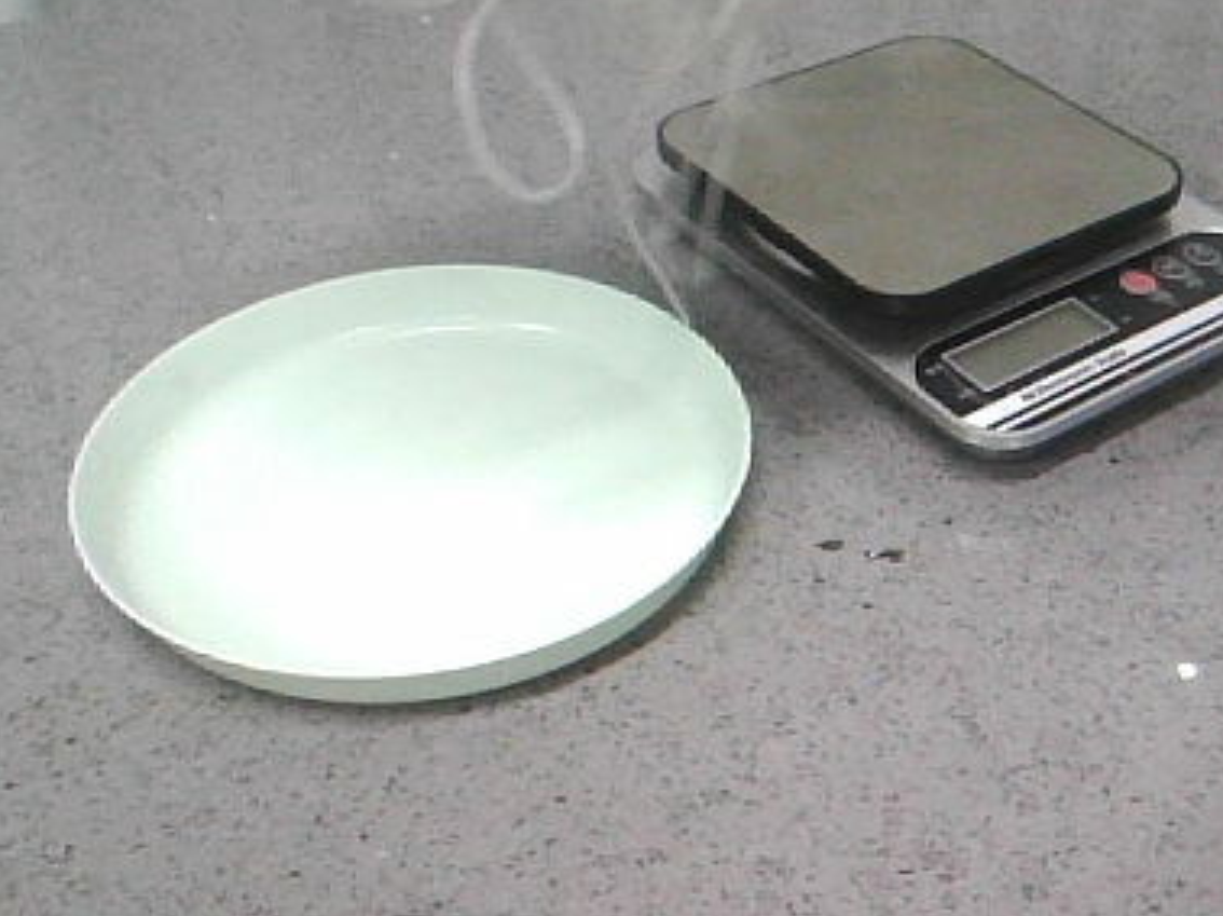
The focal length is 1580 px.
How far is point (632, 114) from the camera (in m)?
0.629
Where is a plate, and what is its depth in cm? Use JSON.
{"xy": [389, 487], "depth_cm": 45.5}
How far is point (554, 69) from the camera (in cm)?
65.6
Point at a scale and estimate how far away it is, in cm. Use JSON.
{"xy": [994, 250], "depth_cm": 49.1}
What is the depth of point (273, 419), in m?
0.475
